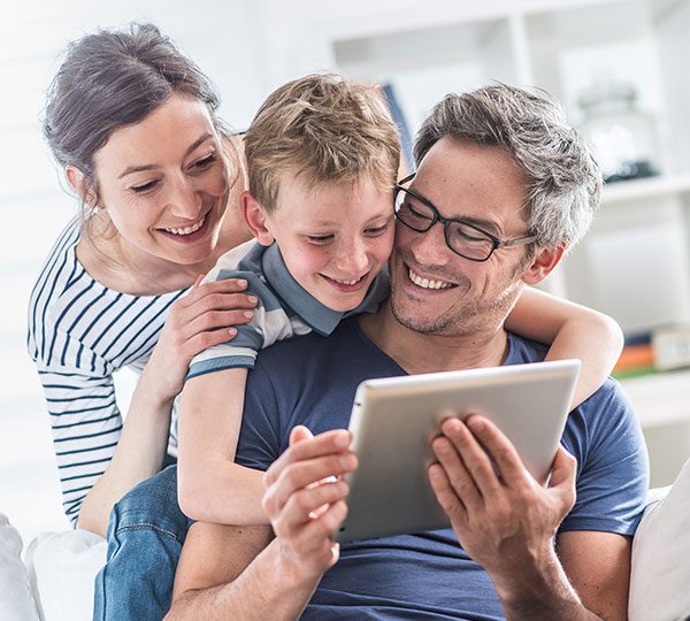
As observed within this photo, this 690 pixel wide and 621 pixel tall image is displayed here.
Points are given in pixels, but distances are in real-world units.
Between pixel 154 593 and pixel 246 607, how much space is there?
0.92 feet

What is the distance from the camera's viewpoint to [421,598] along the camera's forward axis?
1660mm

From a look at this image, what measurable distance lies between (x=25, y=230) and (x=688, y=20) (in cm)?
213

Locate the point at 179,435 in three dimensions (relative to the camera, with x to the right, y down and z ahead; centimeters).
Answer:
(-24, 18, 163)

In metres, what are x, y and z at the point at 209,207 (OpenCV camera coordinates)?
(-0.23, -0.18, 1.94)

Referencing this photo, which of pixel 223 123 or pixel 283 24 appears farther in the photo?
pixel 283 24

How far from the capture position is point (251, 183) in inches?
65.9

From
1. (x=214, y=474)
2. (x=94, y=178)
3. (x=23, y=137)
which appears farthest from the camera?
(x=23, y=137)

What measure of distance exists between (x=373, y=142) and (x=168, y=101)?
445 millimetres

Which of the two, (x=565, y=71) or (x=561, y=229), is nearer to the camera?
(x=561, y=229)

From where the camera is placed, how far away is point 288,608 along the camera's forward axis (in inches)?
57.0

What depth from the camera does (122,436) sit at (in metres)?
2.05

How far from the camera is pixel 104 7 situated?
135 inches

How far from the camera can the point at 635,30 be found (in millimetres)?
3826

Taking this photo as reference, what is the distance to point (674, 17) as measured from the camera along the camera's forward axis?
11.9 feet

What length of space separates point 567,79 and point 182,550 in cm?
261

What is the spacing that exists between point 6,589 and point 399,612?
2.25ft

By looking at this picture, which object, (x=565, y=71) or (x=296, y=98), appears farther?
(x=565, y=71)

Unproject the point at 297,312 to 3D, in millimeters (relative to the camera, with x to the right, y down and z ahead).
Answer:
(-73, 3, 1739)

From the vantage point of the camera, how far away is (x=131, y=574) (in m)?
1.70

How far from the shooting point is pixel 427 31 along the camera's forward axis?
3533 millimetres

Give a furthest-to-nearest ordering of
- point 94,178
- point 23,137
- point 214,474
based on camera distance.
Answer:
point 23,137
point 94,178
point 214,474

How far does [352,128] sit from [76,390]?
907 mm
